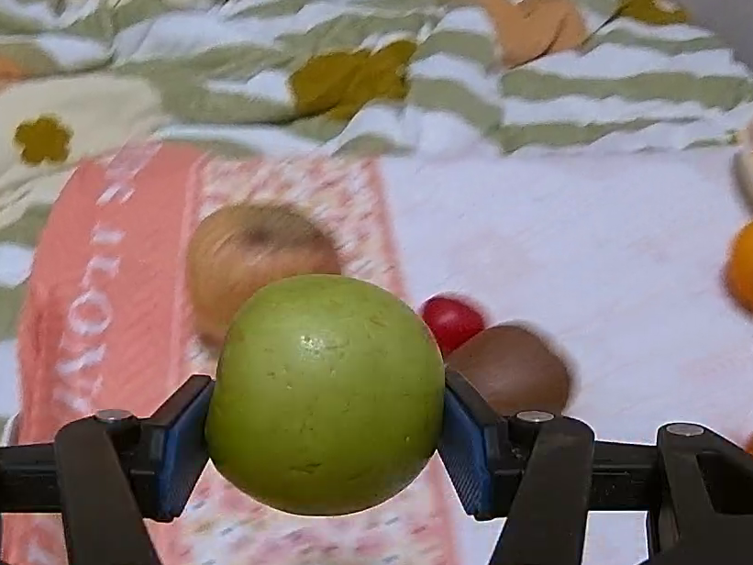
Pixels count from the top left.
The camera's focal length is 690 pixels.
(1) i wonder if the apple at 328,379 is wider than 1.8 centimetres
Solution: yes
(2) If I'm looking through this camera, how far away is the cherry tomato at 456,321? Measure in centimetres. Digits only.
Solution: 31.0
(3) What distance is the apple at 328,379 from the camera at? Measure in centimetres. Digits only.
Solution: 11.8
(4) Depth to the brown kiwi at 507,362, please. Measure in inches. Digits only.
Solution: 10.8
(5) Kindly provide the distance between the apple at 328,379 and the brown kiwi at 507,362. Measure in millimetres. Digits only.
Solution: 175
